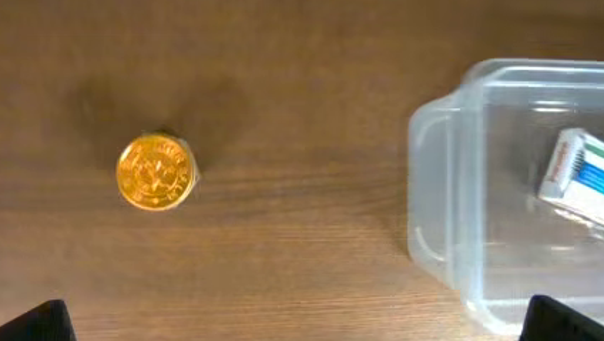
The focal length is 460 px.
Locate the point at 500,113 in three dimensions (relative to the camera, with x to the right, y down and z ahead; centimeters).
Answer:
(14.2, -4.1, 32.8)

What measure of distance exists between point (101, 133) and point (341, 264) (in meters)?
0.176

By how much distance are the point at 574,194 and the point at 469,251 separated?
12.6 cm

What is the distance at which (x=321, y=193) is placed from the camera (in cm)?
31.0

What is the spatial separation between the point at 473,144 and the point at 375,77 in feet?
0.374

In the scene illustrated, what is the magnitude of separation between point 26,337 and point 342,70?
0.263 m

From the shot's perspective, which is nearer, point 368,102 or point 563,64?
point 563,64

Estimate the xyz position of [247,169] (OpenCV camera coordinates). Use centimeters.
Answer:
(-3.6, -0.1, 30.3)

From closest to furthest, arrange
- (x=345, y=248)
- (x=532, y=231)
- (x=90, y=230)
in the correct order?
(x=90, y=230)
(x=345, y=248)
(x=532, y=231)

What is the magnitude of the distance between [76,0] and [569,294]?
0.394 m

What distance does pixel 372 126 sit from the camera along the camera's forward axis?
1.036ft

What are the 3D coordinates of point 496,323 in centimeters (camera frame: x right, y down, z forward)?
(9.4, 7.4, 22.5)

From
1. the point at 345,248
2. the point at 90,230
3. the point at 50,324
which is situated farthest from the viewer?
the point at 345,248

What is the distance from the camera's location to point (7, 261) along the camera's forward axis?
279 millimetres

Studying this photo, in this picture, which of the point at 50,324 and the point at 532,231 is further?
the point at 532,231

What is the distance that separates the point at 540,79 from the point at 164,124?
0.218 meters

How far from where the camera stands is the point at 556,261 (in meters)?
0.336

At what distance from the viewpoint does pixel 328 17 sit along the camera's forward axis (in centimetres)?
31.2

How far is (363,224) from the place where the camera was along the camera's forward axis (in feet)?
1.032

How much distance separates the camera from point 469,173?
220mm

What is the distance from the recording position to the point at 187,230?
29.6 cm

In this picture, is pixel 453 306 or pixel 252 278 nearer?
pixel 252 278

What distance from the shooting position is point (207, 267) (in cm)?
29.8
